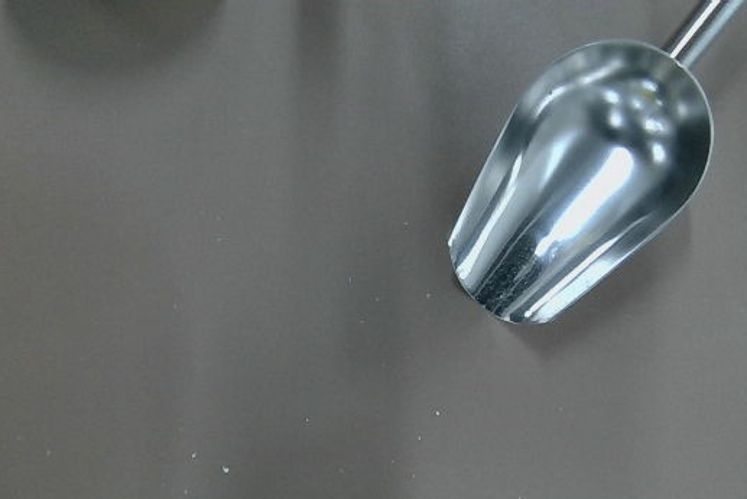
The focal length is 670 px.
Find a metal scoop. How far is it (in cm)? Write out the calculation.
Location: (581, 181)
Opposite edges: (464, 289), (710, 43)
Size in pixels = √((710 - 464)² + (289 - 43)²) = 348 px
True size ≈ 17.0 cm
Distance from the camera = focal length · true size / size in pixels = 670 · 17.0 / 348 = 32.7 cm
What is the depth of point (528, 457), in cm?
35.2
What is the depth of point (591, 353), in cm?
35.5
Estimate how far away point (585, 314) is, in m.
0.357
